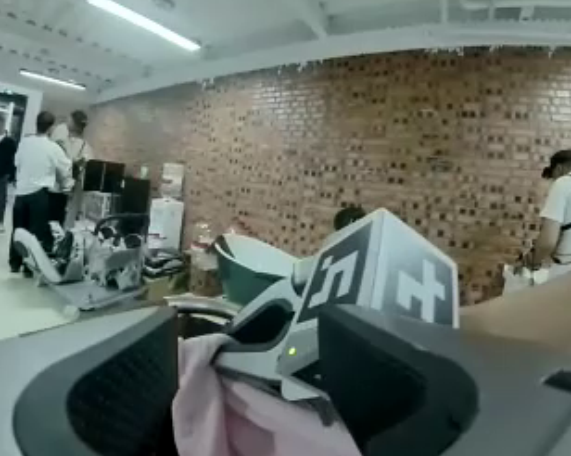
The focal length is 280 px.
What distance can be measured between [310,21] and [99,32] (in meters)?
2.74

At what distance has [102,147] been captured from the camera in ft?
14.68

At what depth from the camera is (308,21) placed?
6.653 feet

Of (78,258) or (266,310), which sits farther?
(78,258)

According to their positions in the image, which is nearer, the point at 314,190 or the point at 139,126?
the point at 314,190

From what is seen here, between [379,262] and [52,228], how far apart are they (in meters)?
2.89

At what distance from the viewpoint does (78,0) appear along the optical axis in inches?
64.17

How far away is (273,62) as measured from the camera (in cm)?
257.4

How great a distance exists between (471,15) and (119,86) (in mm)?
5369

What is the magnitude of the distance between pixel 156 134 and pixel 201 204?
141.9cm

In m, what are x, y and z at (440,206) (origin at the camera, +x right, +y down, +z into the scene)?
(1.176, -0.124, 2.020)

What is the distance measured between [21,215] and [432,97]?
3.71 meters

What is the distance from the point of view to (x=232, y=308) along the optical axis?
1.126 ft

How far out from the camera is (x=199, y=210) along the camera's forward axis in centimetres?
324.0

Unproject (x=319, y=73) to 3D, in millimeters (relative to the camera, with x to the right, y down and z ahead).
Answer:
(357, -1443, 2363)

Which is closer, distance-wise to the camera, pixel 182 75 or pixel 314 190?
pixel 314 190

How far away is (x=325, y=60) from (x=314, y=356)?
108.30 inches

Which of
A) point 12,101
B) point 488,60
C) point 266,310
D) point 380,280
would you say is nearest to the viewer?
point 380,280

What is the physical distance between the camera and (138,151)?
3846 mm

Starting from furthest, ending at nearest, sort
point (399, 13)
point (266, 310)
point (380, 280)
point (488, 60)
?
point (399, 13)
point (488, 60)
point (266, 310)
point (380, 280)

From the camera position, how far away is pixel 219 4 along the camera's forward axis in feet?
6.82

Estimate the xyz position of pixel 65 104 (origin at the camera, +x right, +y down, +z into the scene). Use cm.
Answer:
(-410.7, -214.5, 389.2)

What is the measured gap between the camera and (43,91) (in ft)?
11.41
